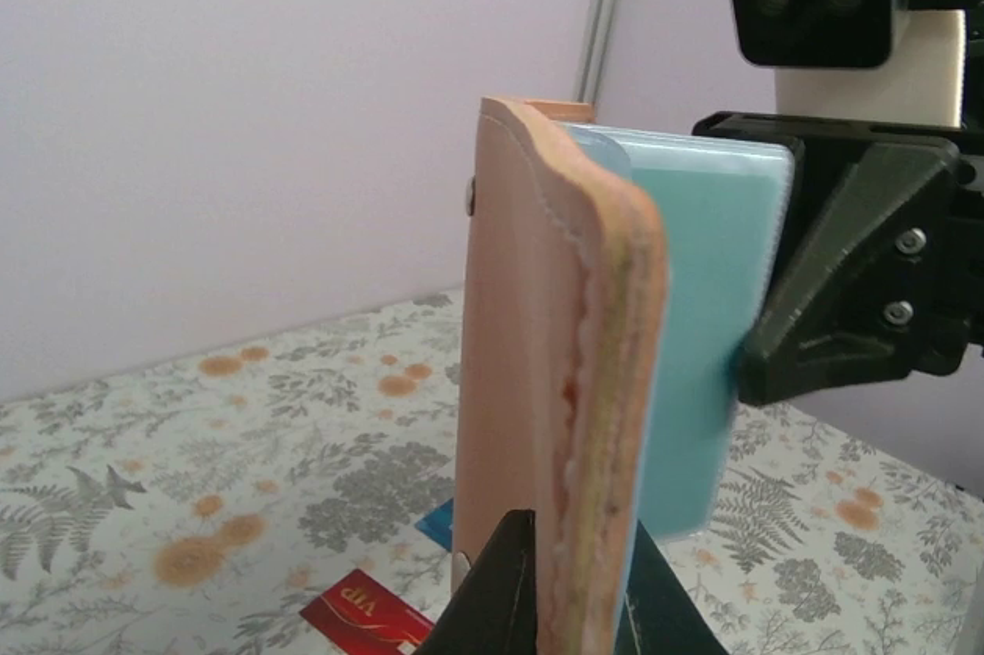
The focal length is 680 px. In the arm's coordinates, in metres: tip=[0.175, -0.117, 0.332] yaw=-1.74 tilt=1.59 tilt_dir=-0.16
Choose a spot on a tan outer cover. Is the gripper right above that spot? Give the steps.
Tan outer cover: at (568, 249)
Where the gripper would land: below the picture
Offset right in the picture ≈ -0.009 m
Offset up in the picture ≈ -0.013 m (as if seen from straight overhead; perspective puts the point's pixel above the landing spot)
Picture right, in the arm's axes = (cos(yaw), sin(yaw)) = (cos(-1.74), sin(-1.74)) = (-0.168, -0.986)
Picture up, in the arm's axes = (-sin(yaw), cos(yaw)) = (0.986, -0.168)
Move = offset right × picture right + offset up × picture up = -0.009 × (-0.168, -0.986) + (-0.013) × (0.986, -0.168) = (-0.011, 0.011) m
Goal = tip + move = (0.175, -0.117) + (-0.011, 0.011) = (0.164, -0.106) m
Length of the move = √((-0.011)² + 0.011²) = 0.016 m
Lined up (within 0.02 m)? 0.016 < 0.02, so yes
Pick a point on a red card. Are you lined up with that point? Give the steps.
Red card: at (360, 616)
Where the gripper would land: below the picture
Offset right in the picture ≈ -0.088 m
Offset up in the picture ≈ 0.260 m
Picture right, in the arm's axes = (cos(yaw), sin(yaw)) = (cos(-1.74), sin(-1.74)) = (-0.168, -0.986)
Picture up, in the arm's axes = (-sin(yaw), cos(yaw)) = (0.986, -0.168)
Move = offset right × picture right + offset up × picture up = -0.088 × (-0.168, -0.986) + 0.260 × (0.986, -0.168) = (0.271, 0.043) m
Goal = tip + move = (0.175, -0.117) + (0.271, 0.043) = (0.446, -0.074) m
Length of the move = √(0.271² + 0.043²) = 0.274 m
Lined up (within 0.02 m)? 0.274 ≥ 0.02, so no
